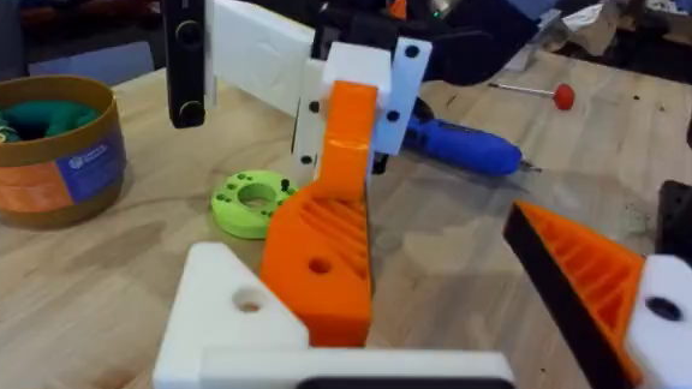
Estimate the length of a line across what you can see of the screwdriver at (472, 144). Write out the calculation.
Physical size: about 4.6 cm
Edge pixels: (464, 167), (478, 129)
Size in pixels = sqrt((478 - 464)^2 + (167 - 129)^2) = 40 px
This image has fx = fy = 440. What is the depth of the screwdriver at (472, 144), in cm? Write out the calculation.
Depth = focal length * physical size / size in pixels = 440 * 4.6 / 40 = 50.6 cm
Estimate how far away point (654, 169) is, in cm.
53.5
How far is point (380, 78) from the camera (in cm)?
20.0
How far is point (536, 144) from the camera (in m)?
0.571
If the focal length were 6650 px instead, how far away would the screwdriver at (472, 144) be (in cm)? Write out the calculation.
Depth = focal length * physical size / size in pixels = 6650 * 4.6 / 40 = 764.7 cm
